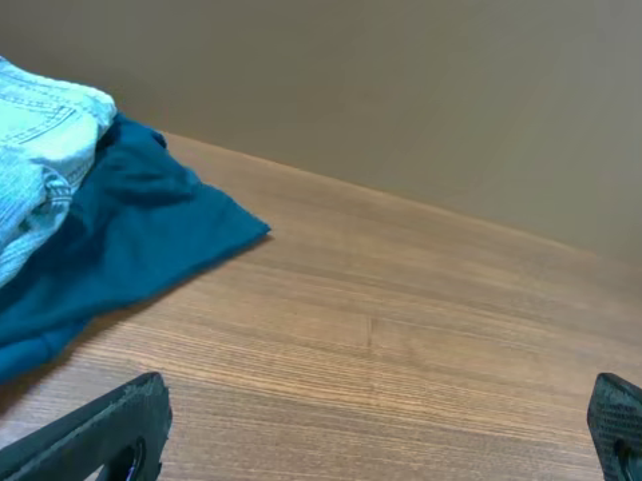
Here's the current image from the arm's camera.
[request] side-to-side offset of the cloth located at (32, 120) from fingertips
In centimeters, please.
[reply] 31 cm to the left
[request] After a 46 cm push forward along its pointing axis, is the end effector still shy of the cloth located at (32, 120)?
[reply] nope
